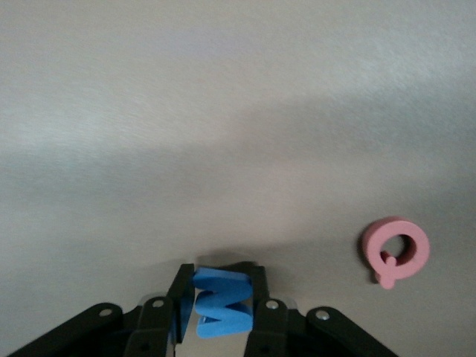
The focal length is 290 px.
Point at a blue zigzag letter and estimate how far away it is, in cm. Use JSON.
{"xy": [225, 316], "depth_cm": 14.6}
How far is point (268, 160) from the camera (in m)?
0.152
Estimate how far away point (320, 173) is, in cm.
15.2
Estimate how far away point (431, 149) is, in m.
0.147
